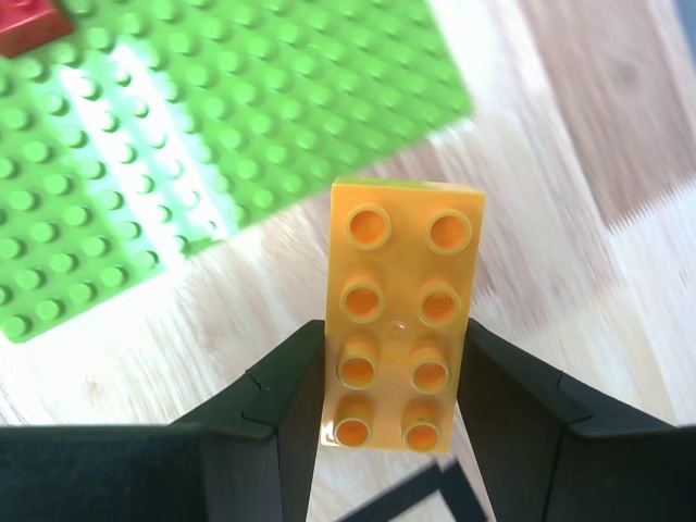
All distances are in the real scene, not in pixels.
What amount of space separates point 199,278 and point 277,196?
0.06 metres

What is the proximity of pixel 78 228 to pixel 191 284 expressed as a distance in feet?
0.19

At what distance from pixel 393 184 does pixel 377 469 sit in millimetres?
203

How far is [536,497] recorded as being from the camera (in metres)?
0.07

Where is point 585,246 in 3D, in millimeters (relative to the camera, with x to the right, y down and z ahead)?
(137, -9, 254)

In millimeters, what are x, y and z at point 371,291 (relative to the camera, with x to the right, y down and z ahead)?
(3, 7, 93)

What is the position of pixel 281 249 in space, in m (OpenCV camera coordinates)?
(-0.039, -0.006, 0.223)

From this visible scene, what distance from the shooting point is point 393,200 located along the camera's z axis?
89mm

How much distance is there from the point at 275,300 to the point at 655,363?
242 millimetres

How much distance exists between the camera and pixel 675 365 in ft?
0.90

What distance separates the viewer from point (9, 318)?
0.665 ft

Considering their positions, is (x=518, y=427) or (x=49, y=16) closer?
(x=518, y=427)

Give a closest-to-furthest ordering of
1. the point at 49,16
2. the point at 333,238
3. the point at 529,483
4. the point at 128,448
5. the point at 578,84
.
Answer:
1. the point at 128,448
2. the point at 529,483
3. the point at 333,238
4. the point at 49,16
5. the point at 578,84

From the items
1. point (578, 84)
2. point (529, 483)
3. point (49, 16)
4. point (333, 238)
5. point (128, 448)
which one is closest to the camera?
point (128, 448)

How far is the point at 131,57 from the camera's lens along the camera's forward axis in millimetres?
199

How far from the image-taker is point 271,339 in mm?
227

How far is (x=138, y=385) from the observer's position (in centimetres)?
21.8

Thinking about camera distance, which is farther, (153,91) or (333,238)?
(153,91)

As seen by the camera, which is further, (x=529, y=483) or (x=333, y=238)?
(x=333, y=238)

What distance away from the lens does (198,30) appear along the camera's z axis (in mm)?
204

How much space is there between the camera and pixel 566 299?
25.6 cm

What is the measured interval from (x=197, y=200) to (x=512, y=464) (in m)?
0.19

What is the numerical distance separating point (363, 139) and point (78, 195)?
14.2 centimetres
